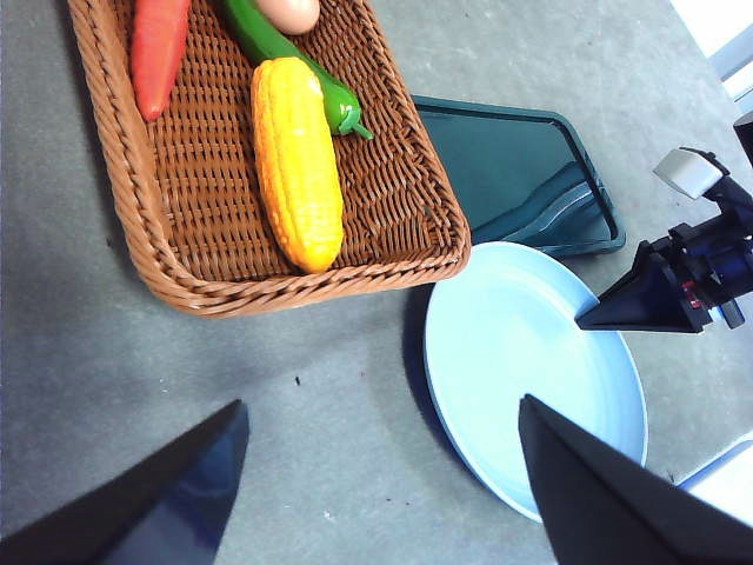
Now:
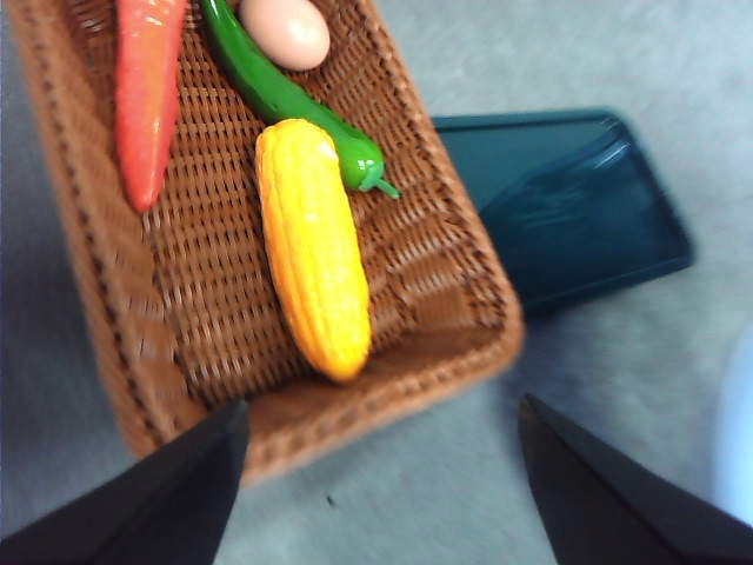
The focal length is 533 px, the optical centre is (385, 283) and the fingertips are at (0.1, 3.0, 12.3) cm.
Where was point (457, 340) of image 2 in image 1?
[417, 255]
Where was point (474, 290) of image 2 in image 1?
[434, 217]
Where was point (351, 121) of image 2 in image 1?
[334, 78]
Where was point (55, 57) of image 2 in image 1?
out of view
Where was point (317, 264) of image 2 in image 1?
[302, 170]
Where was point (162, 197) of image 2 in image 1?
[166, 114]
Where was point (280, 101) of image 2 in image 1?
[274, 50]
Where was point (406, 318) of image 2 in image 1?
[373, 246]
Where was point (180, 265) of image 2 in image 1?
[178, 170]
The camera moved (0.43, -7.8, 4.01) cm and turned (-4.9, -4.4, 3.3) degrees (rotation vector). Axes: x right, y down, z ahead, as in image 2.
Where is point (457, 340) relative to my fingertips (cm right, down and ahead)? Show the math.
Match in image 1: (417, 255)
Lens distortion: small
With the camera's turn undone = (417, 255) rotated by (4.9, 4.4, -3.3) degrees = (456, 206)
Disparity in y = 206 − 340 = -134 px
Pixels from centre = 206 − 283 = -77 px
Depth = (focal length × move down − pixels from centre × move ahead) / disparity = (533 × (-7.8) − (-77) × 4.01) / (-134) = (-4157.4 − (-308.77)) / (-134) = -3848.63 / (-134) = 28.7 cm
Right of the camera = (x − centre x) × depth / focal length = (457 − 385) × 28.7 / 533 = 3.9 cm
Down from the camera = (y − centre y) × depth / focal length = (340 − 283) × 28.7 / 533 = 3.1 cm
Offset = (right, down, depth) − fingertips = (3.9, 3.1, 28.7) − (0.1, 3.0, 12.3) = (3.8, 0.1, 16.4) cm
Is that point where the fingertips would close? no
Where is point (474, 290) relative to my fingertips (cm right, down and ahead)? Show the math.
Match in image 1: (434, 217)
Lens distortion: small
With the camera's turn undone = (434, 217) rotated by (4.9, 4.4, -3.3) degrees = (471, 165)
Disparity in y = 165 − 290 = -125 px
Pixels from centre = 165 − 283 = -118 px
Depth = (focal length × move down − pixels from centre × move ahead) / disparity = (533 × (-7.8) − (-118) × 4.01) / (-125) = (-4157.4 − (-473.18)) / (-125) = -3684.22 / (-125) = 29.5 cm
Right of the camera = (x − centre x) × depth / focal length = (474 − 385) × 29.5 / 533 = 4.9 cm
Down from the camera = (y − centre y) × depth / focal length = (290 − 283) × 29.5 / 533 = 0.4 cm
Offset = (right, down, depth) − fingertips = (4.9, 0.4, 29.5) − (0.1, 3.0, 12.3) = (4.8, -2.6, 17.2) cm
Is that point where the fingertips would close? no
